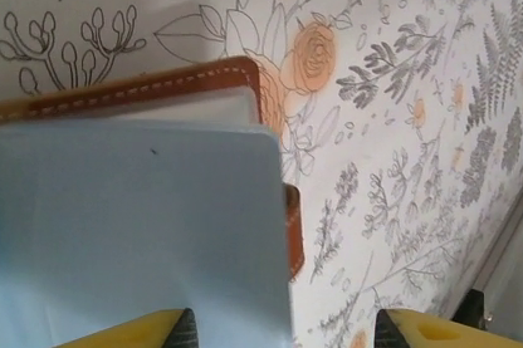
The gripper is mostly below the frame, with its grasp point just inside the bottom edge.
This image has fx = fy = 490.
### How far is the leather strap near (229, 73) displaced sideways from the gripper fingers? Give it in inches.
Left by 0.7 in

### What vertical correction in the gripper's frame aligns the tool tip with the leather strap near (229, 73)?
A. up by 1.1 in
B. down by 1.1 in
A. up by 1.1 in

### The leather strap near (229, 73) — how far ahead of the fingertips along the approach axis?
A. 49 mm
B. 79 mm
B. 79 mm

